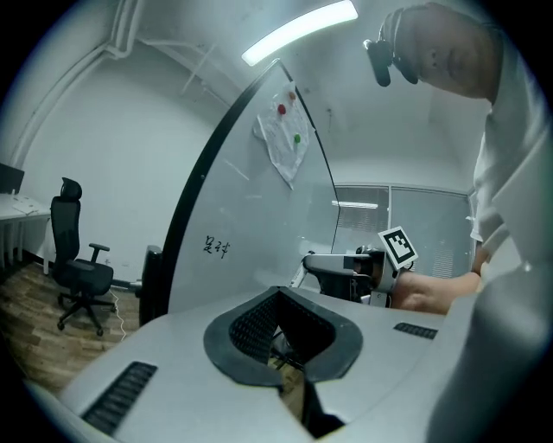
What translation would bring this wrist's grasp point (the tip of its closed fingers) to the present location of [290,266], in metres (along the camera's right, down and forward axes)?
(0.042, 0.103, 0.339)

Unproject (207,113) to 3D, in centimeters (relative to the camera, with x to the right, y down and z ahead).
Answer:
(-116.8, -185.4, 168.5)

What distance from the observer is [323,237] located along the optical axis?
0.790m

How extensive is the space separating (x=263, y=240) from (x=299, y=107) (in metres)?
0.456

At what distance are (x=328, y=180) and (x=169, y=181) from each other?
6.407 feet

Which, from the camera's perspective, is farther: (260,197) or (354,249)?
(354,249)

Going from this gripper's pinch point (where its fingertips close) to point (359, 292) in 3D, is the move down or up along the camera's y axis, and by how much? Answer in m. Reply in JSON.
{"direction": "down", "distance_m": 0.068}

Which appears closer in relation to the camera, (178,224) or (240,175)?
(178,224)

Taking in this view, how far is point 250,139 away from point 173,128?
2183 mm

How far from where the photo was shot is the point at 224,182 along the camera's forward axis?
0.659 ft

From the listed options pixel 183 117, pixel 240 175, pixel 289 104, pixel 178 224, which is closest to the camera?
pixel 178 224

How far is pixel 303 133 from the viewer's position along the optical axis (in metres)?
0.404

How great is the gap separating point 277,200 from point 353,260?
224mm

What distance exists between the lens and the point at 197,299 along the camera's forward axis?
179 mm

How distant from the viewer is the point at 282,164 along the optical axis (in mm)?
325

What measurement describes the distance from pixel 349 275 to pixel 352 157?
2454 millimetres

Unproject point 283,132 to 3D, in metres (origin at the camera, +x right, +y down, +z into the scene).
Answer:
(0.019, -0.243, 0.312)

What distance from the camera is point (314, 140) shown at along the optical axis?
0.490 m

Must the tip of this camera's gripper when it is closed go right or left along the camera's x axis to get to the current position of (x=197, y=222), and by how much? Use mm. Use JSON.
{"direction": "left", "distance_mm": 123}

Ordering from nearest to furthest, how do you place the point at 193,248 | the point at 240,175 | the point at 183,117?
the point at 193,248 < the point at 240,175 < the point at 183,117

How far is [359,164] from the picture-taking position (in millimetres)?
1850

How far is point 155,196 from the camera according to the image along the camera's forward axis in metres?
1.340

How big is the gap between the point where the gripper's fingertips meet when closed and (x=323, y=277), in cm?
12.8

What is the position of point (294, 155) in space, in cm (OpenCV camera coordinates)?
(5.3, -20.4, 36.7)

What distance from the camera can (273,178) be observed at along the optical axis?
306 mm

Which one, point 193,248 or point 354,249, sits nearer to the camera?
point 193,248

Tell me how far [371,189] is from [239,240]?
6.923 ft
